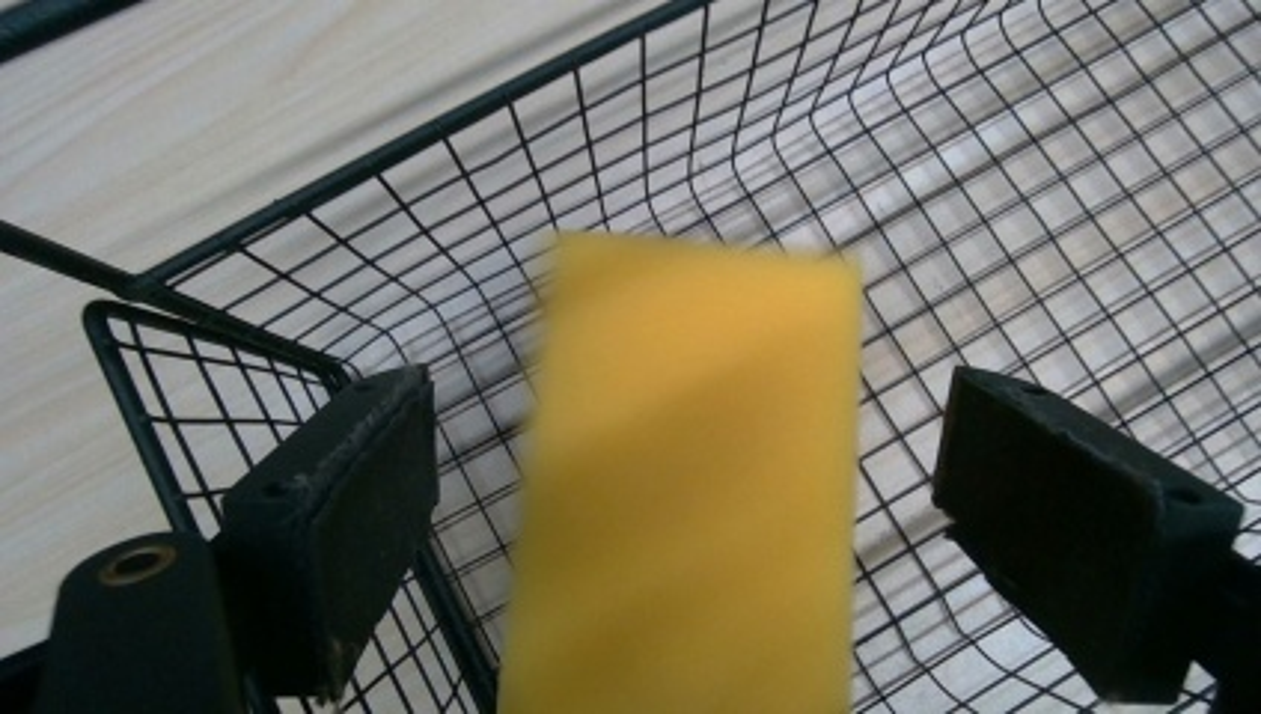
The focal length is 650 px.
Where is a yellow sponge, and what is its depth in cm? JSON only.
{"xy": [679, 602], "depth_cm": 13.0}
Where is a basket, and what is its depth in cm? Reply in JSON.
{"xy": [1000, 144], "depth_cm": 18.3}
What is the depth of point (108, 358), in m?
0.09
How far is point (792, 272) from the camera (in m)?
0.14
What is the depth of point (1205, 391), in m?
0.17
